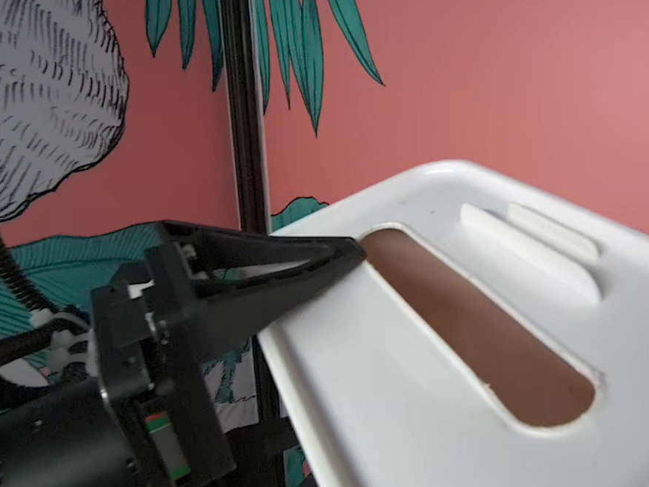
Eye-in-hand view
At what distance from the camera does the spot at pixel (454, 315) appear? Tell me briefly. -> I'd estimate 16 centimetres.
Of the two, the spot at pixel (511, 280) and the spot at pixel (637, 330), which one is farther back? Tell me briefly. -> It's the spot at pixel (511, 280).
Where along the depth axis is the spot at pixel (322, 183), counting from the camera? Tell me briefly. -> I'd say 73 centimetres.
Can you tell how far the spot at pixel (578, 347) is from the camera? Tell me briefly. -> About 13 centimetres.
